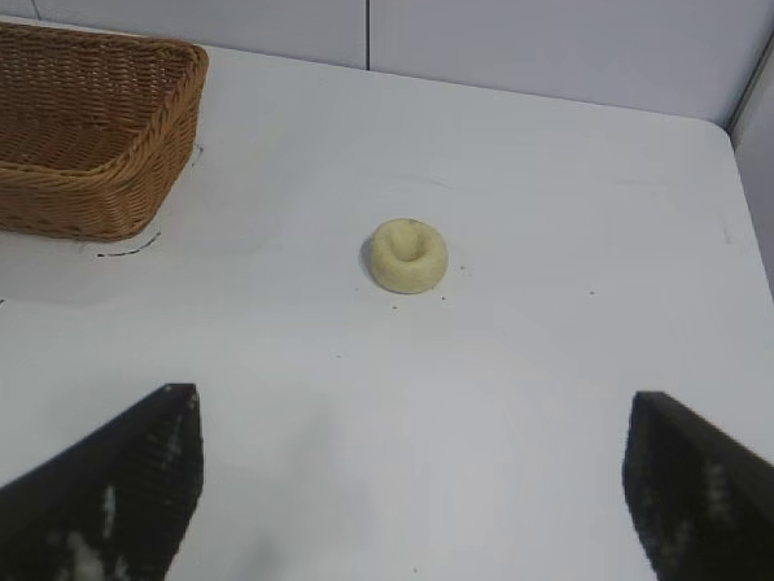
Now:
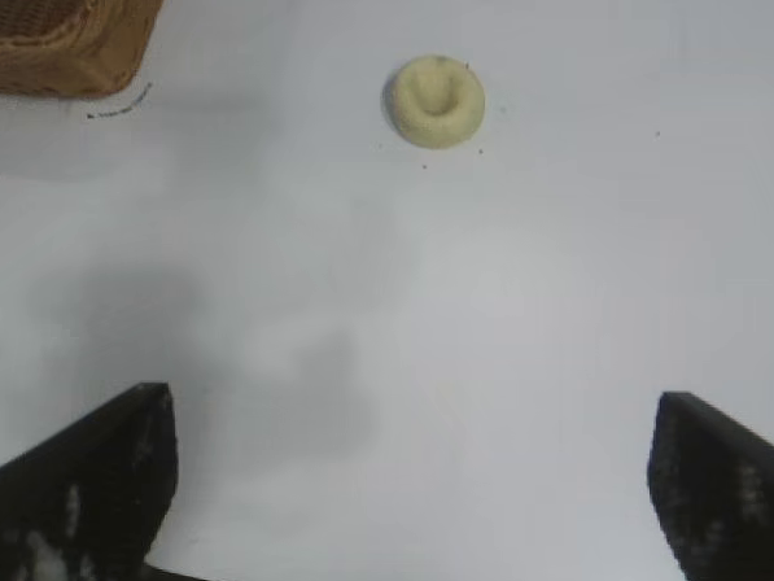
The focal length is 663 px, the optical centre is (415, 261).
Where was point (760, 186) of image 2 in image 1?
[683, 335]
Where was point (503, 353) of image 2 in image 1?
[465, 464]
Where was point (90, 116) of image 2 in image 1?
[100, 255]
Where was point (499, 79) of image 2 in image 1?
[460, 246]
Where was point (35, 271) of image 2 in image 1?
[21, 376]
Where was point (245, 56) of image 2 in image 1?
[246, 218]
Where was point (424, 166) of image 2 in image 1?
[395, 306]
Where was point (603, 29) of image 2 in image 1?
[544, 217]
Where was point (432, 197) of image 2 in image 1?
[401, 330]
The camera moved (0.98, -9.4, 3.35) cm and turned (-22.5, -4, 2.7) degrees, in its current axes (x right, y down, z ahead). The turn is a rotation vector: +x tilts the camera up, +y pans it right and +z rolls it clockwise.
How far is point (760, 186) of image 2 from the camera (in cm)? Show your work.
In image 1: (683, 335)
Lens distortion: small
Corrected for the turn = (683, 335) rotated by (22.5, 4, -2.7) degrees = (748, 52)
Disparity in y = 52 - 186 = -134 px
Pixels from centre = 52 - 261 = -209 px
Depth = (focal length * move down - pixels from centre * move ahead) / disparity = (663 * (-9.4) - (-209) * 3.35) / (-134) = (-6232.2 - (-700.15)) / (-134) = -5532.05 / (-134) = 41.3 cm
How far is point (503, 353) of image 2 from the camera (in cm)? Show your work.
In image 1: (465, 464)
Lens distortion: small
Corrected for the turn = (465, 464) rotated by (22.5, 4, -2.7) degrees = (513, 194)
Disparity in y = 194 - 353 = -159 px
Pixels from centre = 194 - 261 = -67 px
Depth = (focal length * move down - pixels from centre * move ahead) / disparity = (663 * (-9.4) - (-67) * 3.35) / (-159) = (-6232.2 - (-224.45)) / (-159) = -6007.75 / (-159) = 37.8 cm
